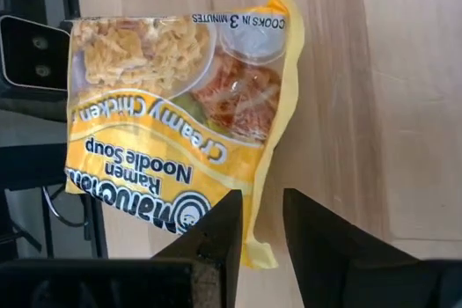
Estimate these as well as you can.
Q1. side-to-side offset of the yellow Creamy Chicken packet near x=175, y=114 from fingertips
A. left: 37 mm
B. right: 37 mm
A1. A. left: 37 mm

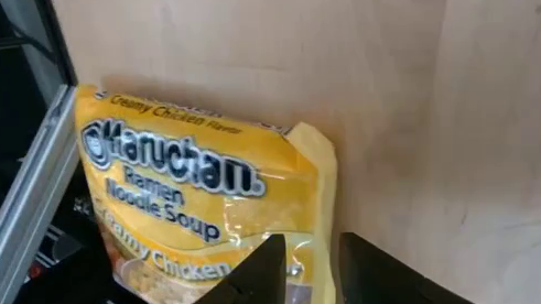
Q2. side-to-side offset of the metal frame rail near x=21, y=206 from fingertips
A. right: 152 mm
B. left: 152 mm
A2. B. left: 152 mm

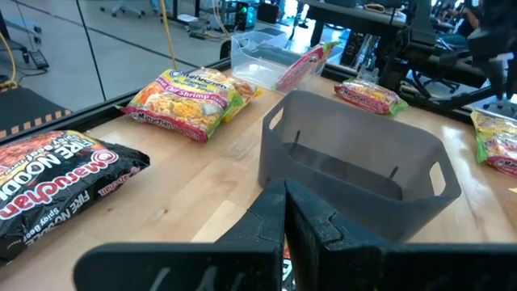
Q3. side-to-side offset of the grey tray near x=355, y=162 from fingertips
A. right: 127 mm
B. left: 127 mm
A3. A. right: 127 mm

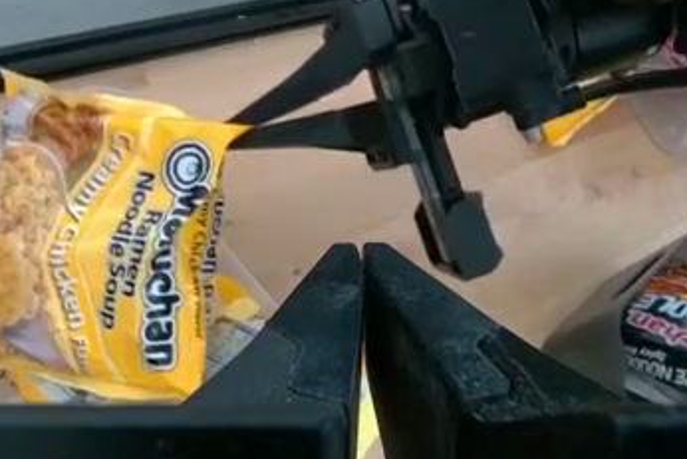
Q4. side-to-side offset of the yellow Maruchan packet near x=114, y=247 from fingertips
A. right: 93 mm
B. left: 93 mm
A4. B. left: 93 mm

